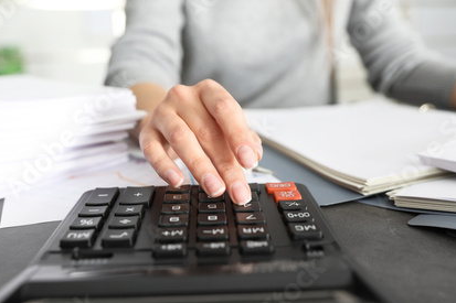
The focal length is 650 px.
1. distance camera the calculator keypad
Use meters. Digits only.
0.338
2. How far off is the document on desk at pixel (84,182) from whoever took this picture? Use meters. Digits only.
0.446
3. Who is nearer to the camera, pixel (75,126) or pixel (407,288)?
pixel (407,288)
